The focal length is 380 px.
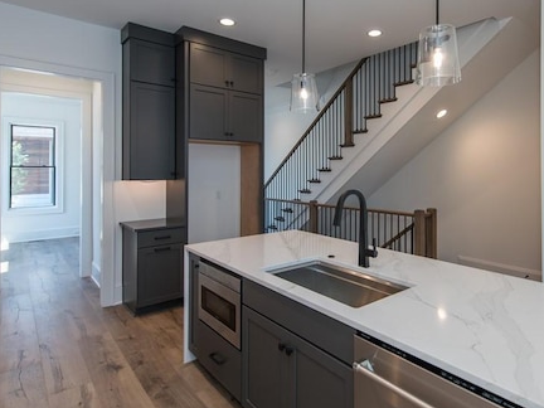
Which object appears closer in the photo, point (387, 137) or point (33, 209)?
point (387, 137)

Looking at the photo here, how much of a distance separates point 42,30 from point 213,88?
1550 mm

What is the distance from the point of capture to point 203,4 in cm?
339

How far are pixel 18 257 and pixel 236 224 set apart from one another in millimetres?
3928

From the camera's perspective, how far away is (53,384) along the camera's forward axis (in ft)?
8.86

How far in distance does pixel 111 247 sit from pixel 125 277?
35 centimetres

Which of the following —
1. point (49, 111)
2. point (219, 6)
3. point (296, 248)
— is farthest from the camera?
point (49, 111)

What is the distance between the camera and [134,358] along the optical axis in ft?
9.86

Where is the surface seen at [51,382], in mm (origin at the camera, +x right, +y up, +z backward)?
(-1443, -1184, -2734)

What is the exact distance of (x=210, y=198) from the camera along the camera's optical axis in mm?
4767

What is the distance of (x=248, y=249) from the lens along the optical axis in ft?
8.19

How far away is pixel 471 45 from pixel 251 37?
2333mm

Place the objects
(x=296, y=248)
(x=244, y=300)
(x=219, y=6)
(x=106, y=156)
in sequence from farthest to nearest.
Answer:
(x=106, y=156)
(x=219, y=6)
(x=296, y=248)
(x=244, y=300)

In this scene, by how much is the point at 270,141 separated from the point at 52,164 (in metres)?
4.38

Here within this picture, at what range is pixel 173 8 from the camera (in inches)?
138

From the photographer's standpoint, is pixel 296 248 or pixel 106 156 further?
pixel 106 156

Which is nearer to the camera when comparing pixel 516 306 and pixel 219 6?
pixel 516 306

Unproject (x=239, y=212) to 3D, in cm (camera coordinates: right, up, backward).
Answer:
(-38, -10, -487)

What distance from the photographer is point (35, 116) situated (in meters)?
7.79

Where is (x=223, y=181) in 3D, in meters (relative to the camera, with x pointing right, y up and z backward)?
(-0.57, 0.27, -4.83)

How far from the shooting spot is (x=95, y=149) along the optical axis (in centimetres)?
454

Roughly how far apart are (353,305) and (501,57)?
3.79 metres

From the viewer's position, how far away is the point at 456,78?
1.94 meters
